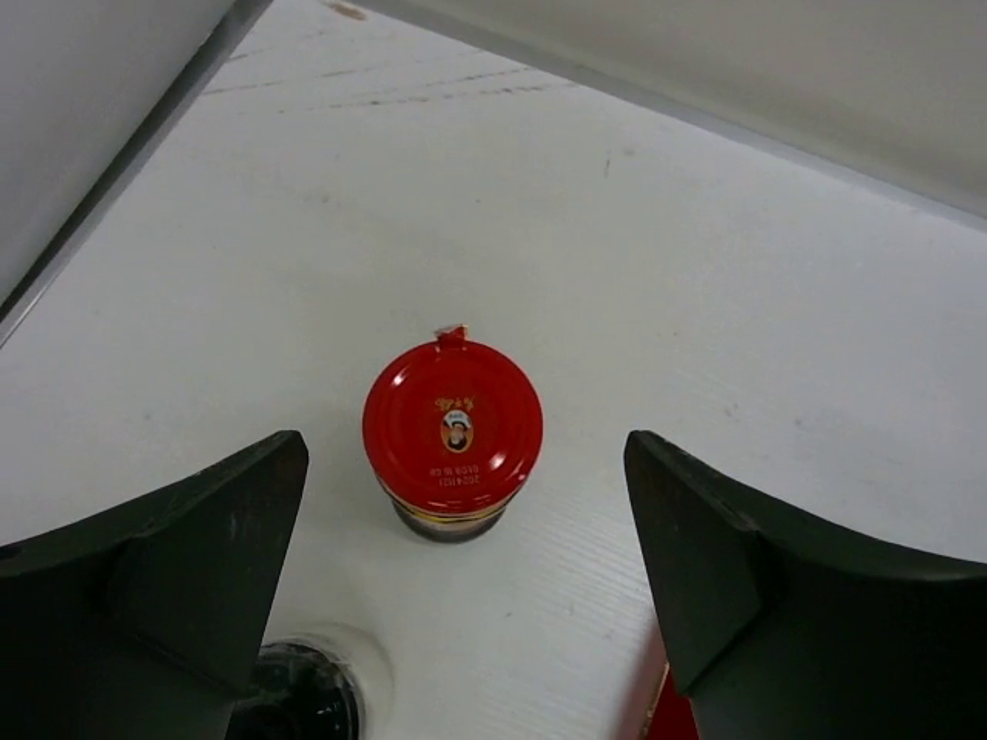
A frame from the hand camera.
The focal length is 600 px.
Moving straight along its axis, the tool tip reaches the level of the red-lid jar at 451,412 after 47 mm.
